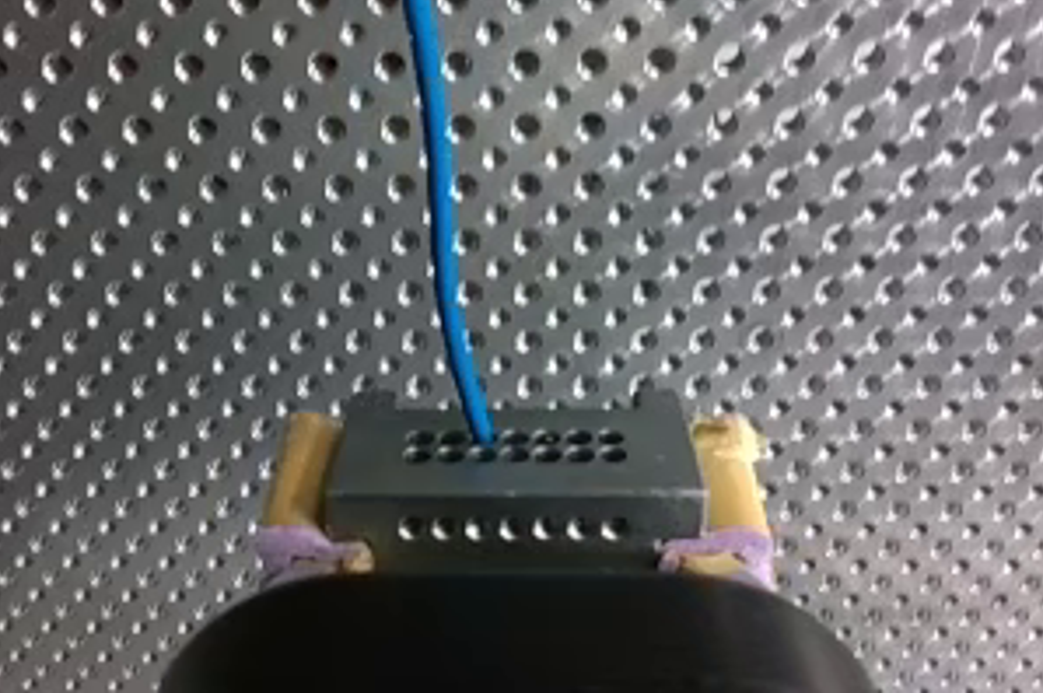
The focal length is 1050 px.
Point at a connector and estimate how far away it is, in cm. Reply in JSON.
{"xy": [512, 495], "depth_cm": 11.0}
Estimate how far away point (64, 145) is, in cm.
33.0
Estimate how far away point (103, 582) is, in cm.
43.9
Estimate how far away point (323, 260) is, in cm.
35.5
